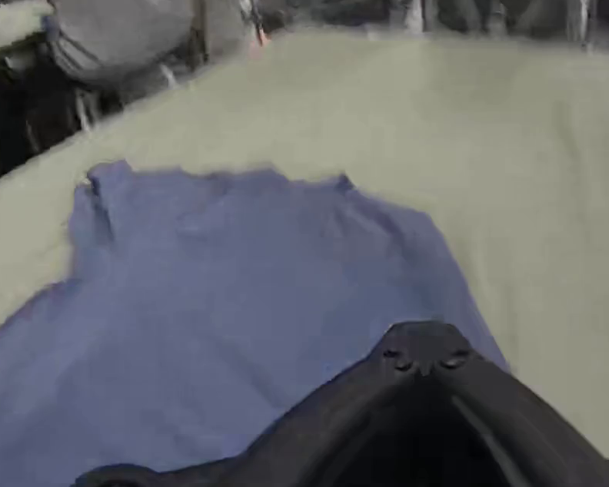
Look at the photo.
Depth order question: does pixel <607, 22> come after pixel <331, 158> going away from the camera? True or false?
True
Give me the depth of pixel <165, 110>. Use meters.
0.694 m
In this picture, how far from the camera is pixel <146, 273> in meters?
0.378 m
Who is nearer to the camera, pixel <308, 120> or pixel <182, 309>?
Pixel <182, 309>
